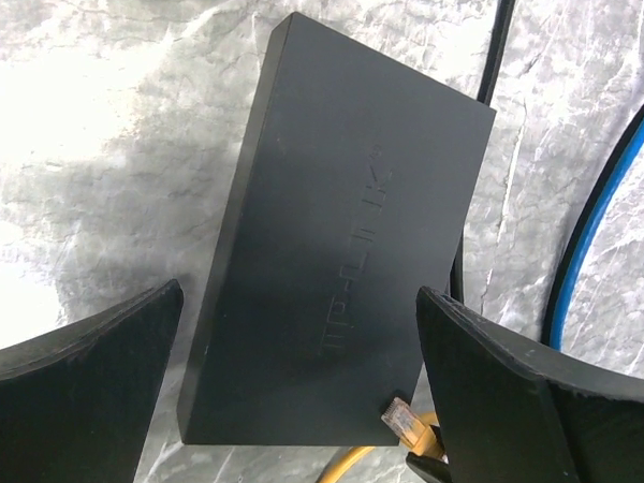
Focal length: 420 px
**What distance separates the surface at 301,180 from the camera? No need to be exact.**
15 cm or so.

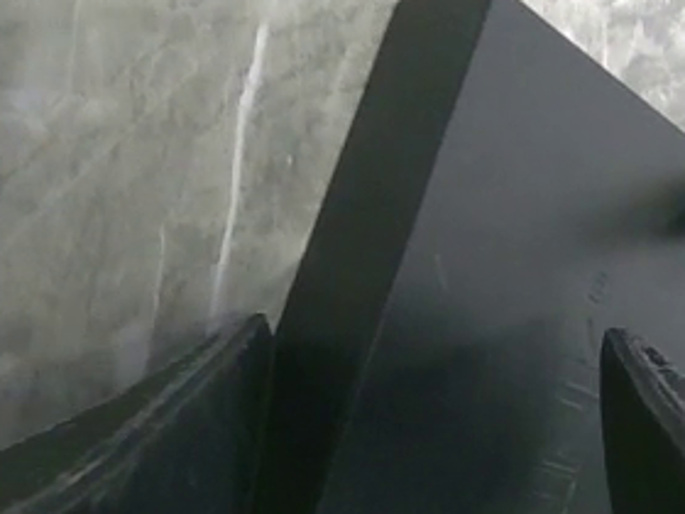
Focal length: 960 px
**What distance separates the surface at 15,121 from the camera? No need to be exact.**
13 cm or so.

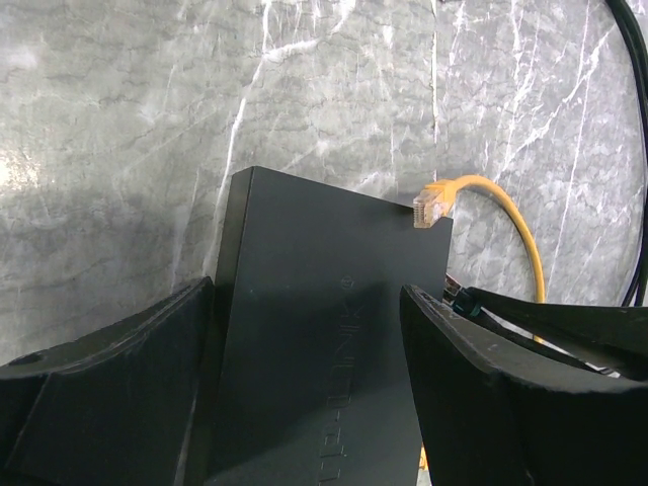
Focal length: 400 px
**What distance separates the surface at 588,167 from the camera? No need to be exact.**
36 cm or so.

